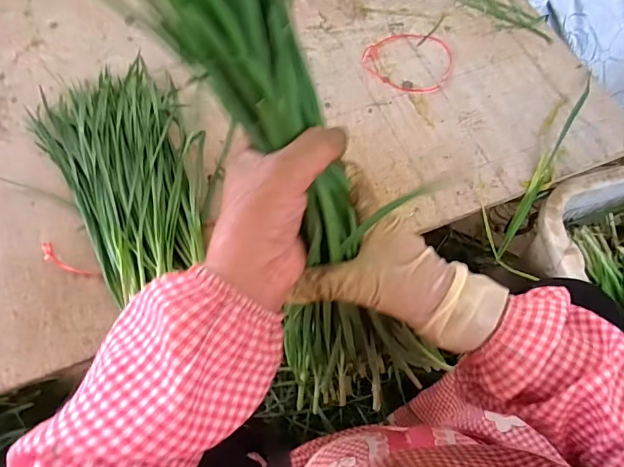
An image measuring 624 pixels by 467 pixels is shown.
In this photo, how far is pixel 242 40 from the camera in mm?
192

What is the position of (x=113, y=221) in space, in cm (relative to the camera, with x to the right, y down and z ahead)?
(-23.0, -1.3, 49.7)

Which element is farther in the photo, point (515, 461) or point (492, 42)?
point (492, 42)

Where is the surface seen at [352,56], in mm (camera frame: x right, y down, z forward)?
(63, -267, 650)

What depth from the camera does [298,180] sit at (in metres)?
0.230

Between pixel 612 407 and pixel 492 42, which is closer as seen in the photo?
pixel 612 407

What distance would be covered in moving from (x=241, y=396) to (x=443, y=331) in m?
0.130

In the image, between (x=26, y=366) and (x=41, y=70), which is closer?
(x=26, y=366)

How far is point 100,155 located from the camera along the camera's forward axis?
54.6 centimetres

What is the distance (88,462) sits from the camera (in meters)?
0.196

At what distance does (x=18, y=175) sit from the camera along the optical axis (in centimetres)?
57.4

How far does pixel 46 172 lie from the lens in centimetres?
56.9

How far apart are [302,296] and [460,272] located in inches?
4.06

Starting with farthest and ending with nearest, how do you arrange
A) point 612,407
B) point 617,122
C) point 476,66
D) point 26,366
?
point 476,66 > point 617,122 > point 26,366 > point 612,407

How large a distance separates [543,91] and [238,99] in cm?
54.4

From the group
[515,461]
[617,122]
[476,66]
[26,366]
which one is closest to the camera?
[515,461]

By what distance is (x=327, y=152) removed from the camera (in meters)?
0.238

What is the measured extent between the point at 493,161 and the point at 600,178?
0.143 m

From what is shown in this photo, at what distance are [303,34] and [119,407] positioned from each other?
61.8 cm

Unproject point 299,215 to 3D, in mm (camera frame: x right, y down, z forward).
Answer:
(-7, -10, 237)

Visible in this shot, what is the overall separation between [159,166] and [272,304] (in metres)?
0.358

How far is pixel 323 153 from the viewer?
0.774 feet

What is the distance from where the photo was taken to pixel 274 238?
228 mm
